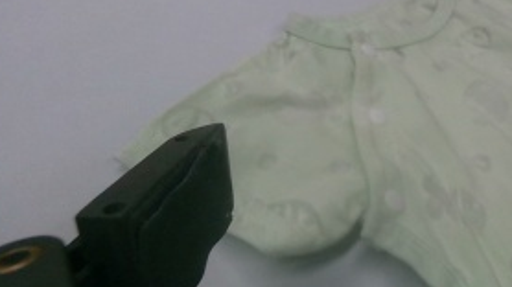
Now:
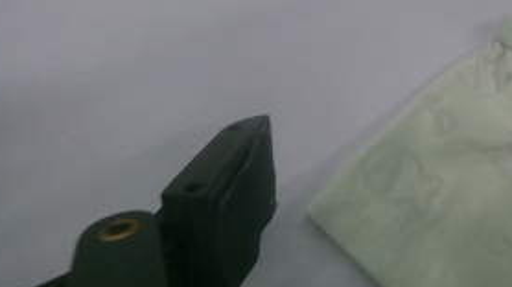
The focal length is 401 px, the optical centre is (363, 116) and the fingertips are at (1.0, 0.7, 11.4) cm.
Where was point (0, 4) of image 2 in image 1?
out of view
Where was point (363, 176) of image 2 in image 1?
[162, 129]
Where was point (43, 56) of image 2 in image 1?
out of view
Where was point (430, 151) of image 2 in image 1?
[220, 109]
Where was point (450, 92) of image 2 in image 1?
[244, 70]
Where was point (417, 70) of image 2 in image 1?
[217, 57]
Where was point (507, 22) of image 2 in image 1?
[291, 17]
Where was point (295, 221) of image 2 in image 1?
[103, 162]
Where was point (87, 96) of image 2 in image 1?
out of view
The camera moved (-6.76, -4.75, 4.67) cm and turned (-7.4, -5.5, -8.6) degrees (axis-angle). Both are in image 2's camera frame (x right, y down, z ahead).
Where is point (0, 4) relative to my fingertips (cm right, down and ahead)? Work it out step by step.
Same point in image 1: out of view, so can't triangulate
Estimated depth ≈ 14.2 cm
Right of the camera = (x − centre x) × depth ÷ focal length = (0 − 363) × 14.2 ÷ 401 = -12.9 cm
Down from the camera = (y − centre y) × depth ÷ focal length = (4 − 116) × 14.2 ÷ 401 = -4.0 cm
From the fingertips = (right, down, depth) − fingertips = (-12.9, -4.0, 14.2) − (1.0, 0.7, 11.4) = (-13.9, -4.7, 2.8) cm
If I closed now, would that point be between the fingertips? no
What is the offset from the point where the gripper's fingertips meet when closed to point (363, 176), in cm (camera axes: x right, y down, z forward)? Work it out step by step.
Same point in image 1: (162, 129)
Lens distortion: small
Corrected for the turn = (162, 129) rotated by (7.4, 5.5, 8.6) degrees = (211, 51)
Disparity in x = 211 − 363 = -152 px
Pixels from centre = 211 − 363 = -152 px
Depth = (focal length × move right − pixels from centre × move ahead) ÷ disparity = (401 × (-6.76) − (-152) × 4.67) ÷ (-152) = (-2710.76 − (-709.84)) ÷ (-152) = -2000.92 ÷ (-152) = 13.2 cm
Right of the camera = (x − centre x) × depth ÷ focal length = (363 − 363) × 13.2 ÷ 401 = 0.0 cm
Down from the camera = (y − centre y) × depth ÷ focal length = (176 − 116) × 13.2 ÷ 401 = 2.0 cm
From the fingertips = (right, down, depth) − fingertips = (0.0, 2.0, 13.2) − (1.0, 0.7, 11.4) = (-1.0, 1.3, 1.8) cm
If I closed now, would that point be between the fingertips? maybe
